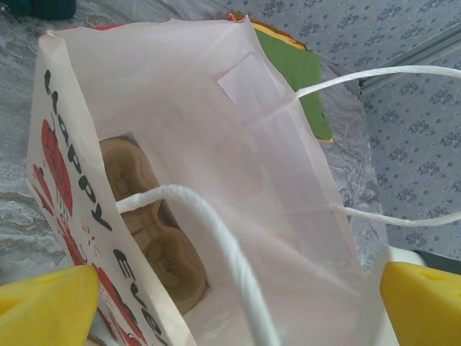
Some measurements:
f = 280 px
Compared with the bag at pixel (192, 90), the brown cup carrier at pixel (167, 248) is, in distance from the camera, farther.
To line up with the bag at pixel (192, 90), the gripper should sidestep left.
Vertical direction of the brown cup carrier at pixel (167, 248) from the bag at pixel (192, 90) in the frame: down
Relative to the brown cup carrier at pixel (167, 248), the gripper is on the right.
